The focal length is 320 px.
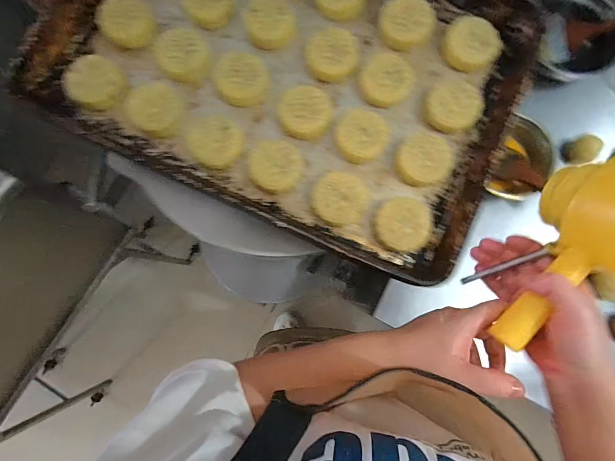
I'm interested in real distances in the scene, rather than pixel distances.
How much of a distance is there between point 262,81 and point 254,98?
0.98 inches

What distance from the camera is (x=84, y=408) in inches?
46.95

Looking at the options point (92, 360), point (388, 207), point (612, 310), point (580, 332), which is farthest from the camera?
point (92, 360)

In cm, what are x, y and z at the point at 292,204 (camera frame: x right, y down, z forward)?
(-1.9, -3.5, 41.7)

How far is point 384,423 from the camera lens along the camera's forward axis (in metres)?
0.319

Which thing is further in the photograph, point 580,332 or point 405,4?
point 405,4

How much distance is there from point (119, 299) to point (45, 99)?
119.2 centimetres

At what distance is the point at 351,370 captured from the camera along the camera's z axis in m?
0.321

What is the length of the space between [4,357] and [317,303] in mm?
966

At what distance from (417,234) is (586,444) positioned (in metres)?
0.234

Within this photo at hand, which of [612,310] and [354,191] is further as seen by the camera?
[612,310]

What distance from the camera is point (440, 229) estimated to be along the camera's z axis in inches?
16.02

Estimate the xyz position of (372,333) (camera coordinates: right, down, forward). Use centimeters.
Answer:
(6.8, 10.8, 33.1)

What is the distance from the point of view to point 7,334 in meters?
0.906

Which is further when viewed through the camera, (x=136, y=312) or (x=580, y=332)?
(x=136, y=312)

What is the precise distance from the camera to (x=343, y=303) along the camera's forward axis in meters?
1.240

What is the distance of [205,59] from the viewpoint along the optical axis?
1.417 feet

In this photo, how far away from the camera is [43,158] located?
85.1cm

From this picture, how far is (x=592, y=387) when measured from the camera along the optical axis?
0.263 m

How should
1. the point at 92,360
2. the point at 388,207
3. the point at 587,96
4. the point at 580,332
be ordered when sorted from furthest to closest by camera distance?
the point at 92,360 → the point at 587,96 → the point at 388,207 → the point at 580,332

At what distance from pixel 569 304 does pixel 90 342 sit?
160.8 centimetres

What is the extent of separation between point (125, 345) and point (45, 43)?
135.5 cm

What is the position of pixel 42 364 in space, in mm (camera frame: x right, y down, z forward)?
(-980, 495, 1177)
